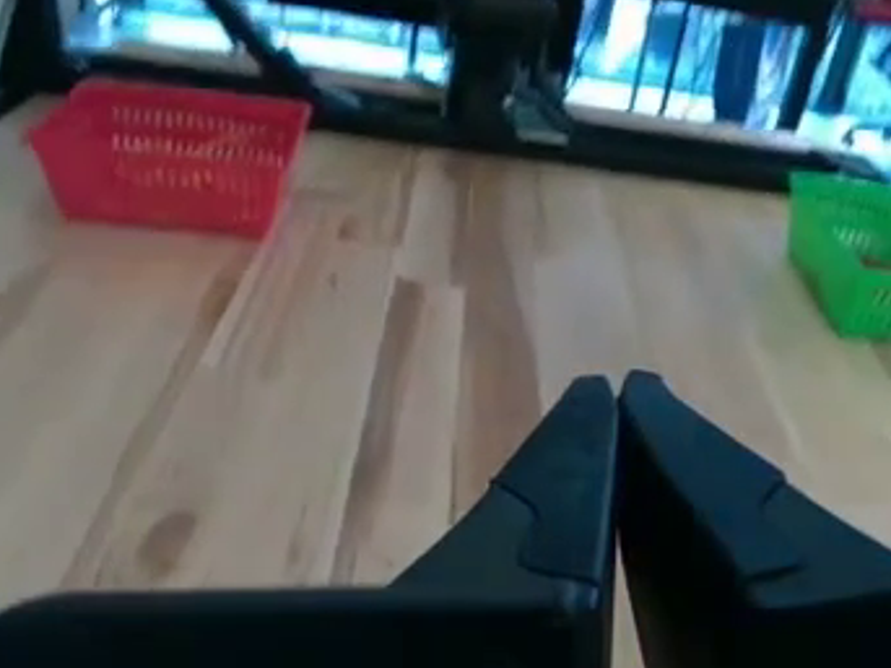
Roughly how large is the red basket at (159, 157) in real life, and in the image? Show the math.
True span ≈ 14.4 cm
Edge pixels: (31, 142), (289, 170)
Span in pixels = √((289 − 31)² + (170 − 142)²) = 260 px
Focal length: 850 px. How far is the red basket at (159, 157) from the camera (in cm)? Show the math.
Distance from the camera = focal length × true span ÷ span in pixels = 850 × 14.4 ÷ 260 = 47.1 cm
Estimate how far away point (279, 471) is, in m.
0.369
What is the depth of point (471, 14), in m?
0.661
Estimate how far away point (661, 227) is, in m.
0.659
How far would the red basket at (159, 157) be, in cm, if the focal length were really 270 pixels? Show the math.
Distance from the camera = focal length × true span ÷ span in pixels = 270 × 14.4 ÷ 260 = 15.0 cm
